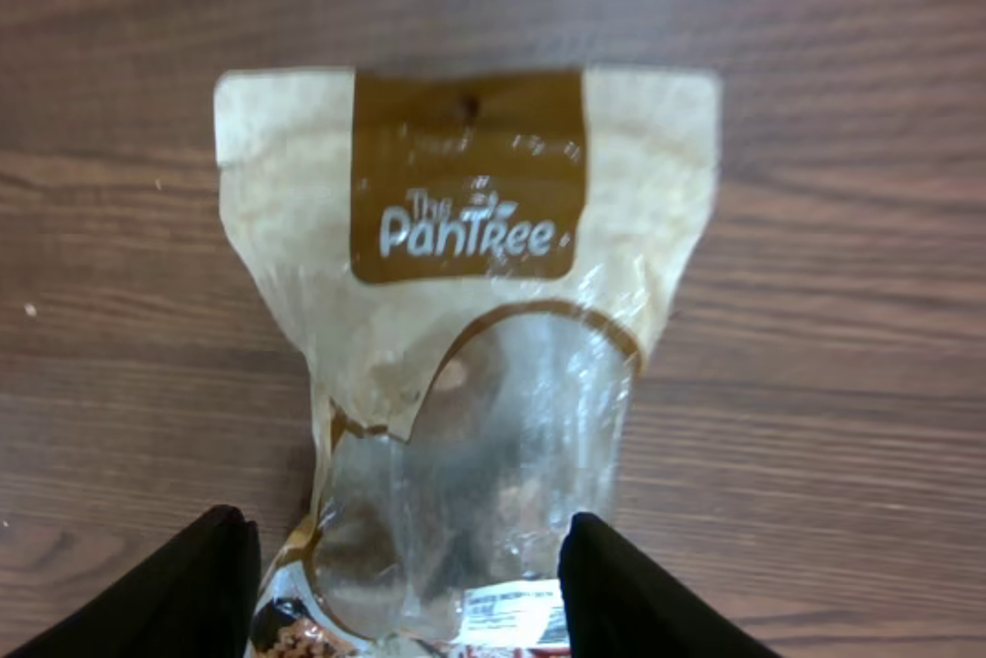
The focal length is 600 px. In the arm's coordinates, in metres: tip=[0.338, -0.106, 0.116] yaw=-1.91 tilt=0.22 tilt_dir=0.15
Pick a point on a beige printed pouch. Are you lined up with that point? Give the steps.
Beige printed pouch: pixel (466, 216)
Going straight down, the gripper lands at: (435, 363)
Offset right in the picture ≈ 0.008 m
Offset up in the picture ≈ 0.044 m
Picture right, in the arm's axes = (cos(yaw), sin(yaw)) = (cos(-1.91), sin(-1.91)) = (-0.333, -0.943)
Picture up, in the arm's axes = (-sin(yaw), cos(yaw)) = (0.943, -0.333)
Move = offset right × picture right + offset up × picture up = 0.008 × (-0.333, -0.943) + 0.044 × (0.943, -0.333) = (0.039, -0.022) m
Goal = tip + move = (0.338, -0.106) + (0.039, -0.022) = (0.377, -0.128) m
Distance to move = √(0.039² + (-0.022)²) = 0.045 m
Lined up (within 0.02 m)? 0.045 ≥ 0.02, so no
